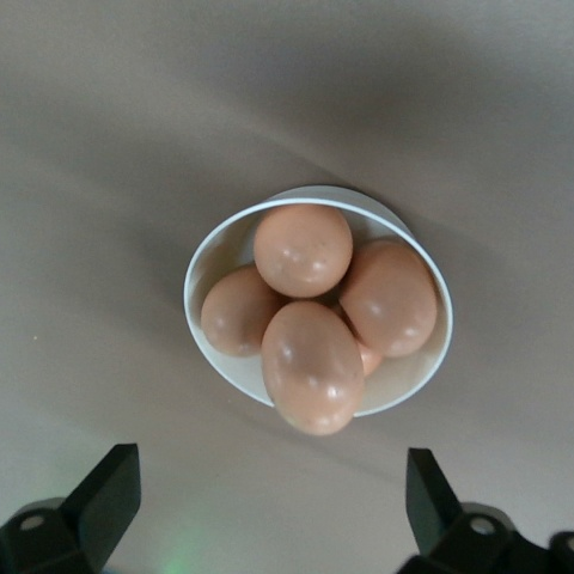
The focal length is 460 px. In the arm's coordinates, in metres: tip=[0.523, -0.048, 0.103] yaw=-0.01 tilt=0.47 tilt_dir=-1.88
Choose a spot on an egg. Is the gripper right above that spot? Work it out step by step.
Egg: pixel (311, 358)
Where the gripper would land: (292, 392)
Gap right in the picture ≈ 0.007 m
Gap up in the picture ≈ 0.013 m
Picture right, in the arm's axes = (cos(yaw), sin(yaw)) = (cos(-0.01), sin(-0.01)) = (1.000, -0.010)
Picture up, in the arm's axes = (-sin(yaw), cos(yaw)) = (0.010, 1.000)
Move = gap right * picture right + gap up * picture up = 0.007 * (1.000, -0.010) + 0.013 * (0.010, 1.000) = (0.007, 0.013) m
Target = tip + move = (0.523, -0.048) + (0.007, 0.013) = (0.530, -0.035) m
Length of the move = sqrt(0.007^2 + 0.013^2) = 0.015 m
Lined up (within 0.02 m)? 0.015 < 0.02, so yes
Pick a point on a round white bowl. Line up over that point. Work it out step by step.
Round white bowl: pixel (224, 251)
Where the gripper would land: (292, 392)
Gap right in the picture ≈ -0.037 m
Gap up in the picture ≈ 0.040 m
Picture right, in the arm's axes = (cos(yaw), sin(yaw)) = (cos(-0.01), sin(-0.01)) = (1.000, -0.010)
Picture up, in the arm's axes = (-sin(yaw), cos(yaw)) = (0.010, 1.000)
Move = gap right * picture right + gap up * picture up = -0.037 * (1.000, -0.010) + 0.040 * (0.010, 1.000) = (-0.037, 0.040) m
Target = tip + move = (0.523, -0.048) + (-0.037, 0.040) = (0.486, -0.008) m
Length of the move = sqrt((-0.037)^2 + 0.040^2) = 0.054 m
Lined up to begin with (within 0.02 m)? 0.054 >= 0.02, so no
